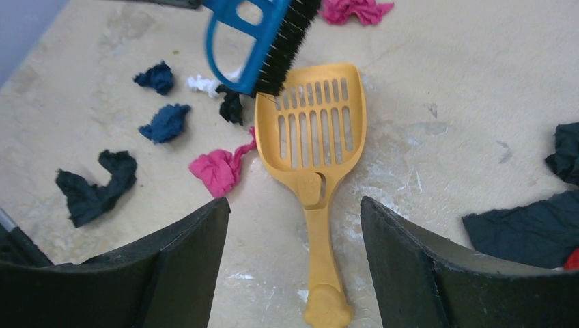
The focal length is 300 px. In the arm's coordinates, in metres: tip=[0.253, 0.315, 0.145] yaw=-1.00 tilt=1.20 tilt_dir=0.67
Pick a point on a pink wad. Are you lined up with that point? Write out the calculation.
Pink wad: pixel (217, 171)
Spot straight below the gripper: (326, 246)
Offset right in the picture ≈ -0.107 m
Offset up in the picture ≈ 0.077 m
Picture right, in the arm's axes = (cos(yaw), sin(yaw)) = (cos(-1.00), sin(-1.00)) = (0.540, -0.841)
Picture up, in the arm's axes = (-sin(yaw), cos(yaw)) = (0.841, 0.540)
Move = offset right · picture right + offset up · picture up = -0.107 · (0.540, -0.841) + 0.077 · (0.841, 0.540) = (0.007, 0.132) m
New position = tip + move = (0.253, 0.315) + (0.007, 0.132) = (0.260, 0.447) m
Distance to move = √(0.007² + 0.132²) = 0.132 m
Lined up (within 0.02 m)? 0.132 ≥ 0.02, so no
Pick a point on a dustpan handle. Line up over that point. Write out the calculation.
Dustpan handle: pixel (322, 273)
Spot straight below the gripper: (326, 246)
Offset right in the picture ≈ -0.005 m
Offset up in the picture ≈ -0.021 m
Picture right, in the arm's axes = (cos(yaw), sin(yaw)) = (cos(-1.00), sin(-1.00)) = (0.540, -0.841)
Picture up, in the arm's axes = (-sin(yaw), cos(yaw)) = (0.841, 0.540)
Move = offset right · picture right + offset up · picture up = -0.005 · (0.540, -0.841) + (-0.021) · (0.841, 0.540) = (-0.020, -0.007) m
New position = tip + move = (0.253, 0.315) + (-0.020, -0.007) = (0.233, 0.308) m
Distance to move = √((-0.020)² + (-0.007)²) = 0.021 m
Lined up already (within 0.02 m)? 0.021 ≥ 0.02, so no
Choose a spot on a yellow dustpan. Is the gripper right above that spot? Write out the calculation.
Yellow dustpan: pixel (315, 147)
Spot straight below the gripper: (326, 246)
Offset right in the picture ≈ -0.008 m
Offset up in the picture ≈ 0.098 m
Picture right, in the arm's axes = (cos(yaw), sin(yaw)) = (cos(-1.00), sin(-1.00)) = (0.540, -0.841)
Picture up, in the arm's axes = (-sin(yaw), cos(yaw)) = (0.841, 0.540)
Move = offset right · picture right + offset up · picture up = -0.008 · (0.540, -0.841) + 0.098 · (0.841, 0.540) = (0.078, 0.060) m
New position = tip + move = (0.253, 0.315) + (0.078, 0.060) = (0.331, 0.375) m
Distance to move = √(0.078² + 0.060²) = 0.098 m
Lined up (within 0.02 m)? 0.098 ≥ 0.02, so no
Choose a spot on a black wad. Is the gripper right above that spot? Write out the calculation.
Black wad: pixel (92, 188)
Spot straight below the gripper: (326, 246)
Offset right in the picture ≈ -0.266 m
Offset up in the picture ≈ 0.072 m
Picture right, in the arm's axes = (cos(yaw), sin(yaw)) = (cos(-1.00), sin(-1.00)) = (0.540, -0.841)
Picture up, in the arm's axes = (-sin(yaw), cos(yaw)) = (0.841, 0.540)
Move = offset right · picture right + offset up · picture up = -0.266 · (0.540, -0.841) + 0.072 · (0.841, 0.540) = (-0.083, 0.263) m
New position = tip + move = (0.253, 0.315) + (-0.083, 0.263) = (0.170, 0.578) m
Distance to move = √((-0.083)² + 0.263²) = 0.276 m
Lined up (within 0.02 m)? 0.276 ≥ 0.02, so no
